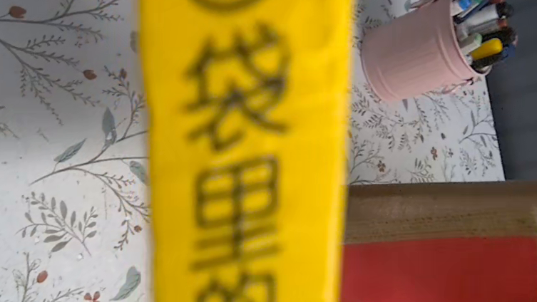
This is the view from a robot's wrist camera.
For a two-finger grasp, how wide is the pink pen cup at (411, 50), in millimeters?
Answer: 109 millimeters
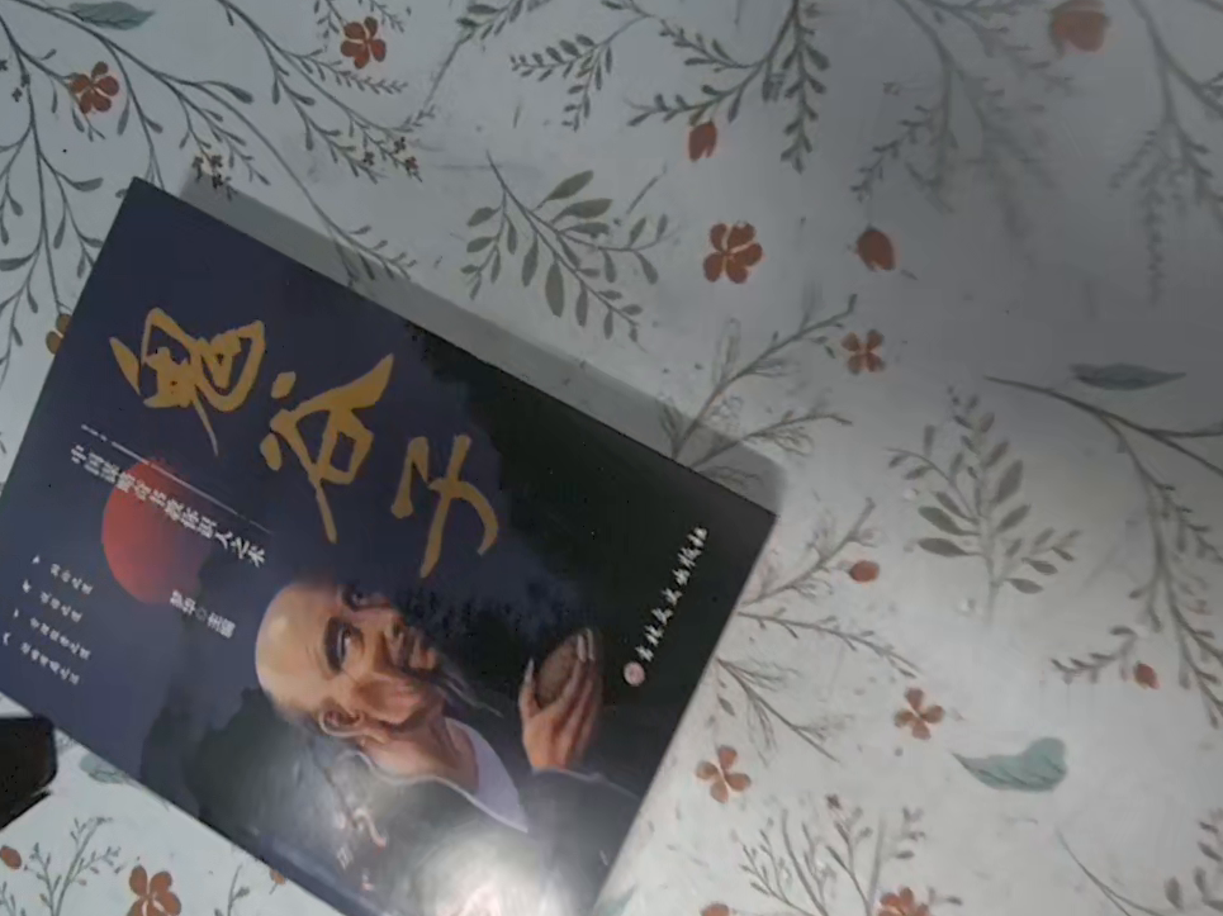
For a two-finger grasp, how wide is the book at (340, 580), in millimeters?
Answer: 146 millimeters
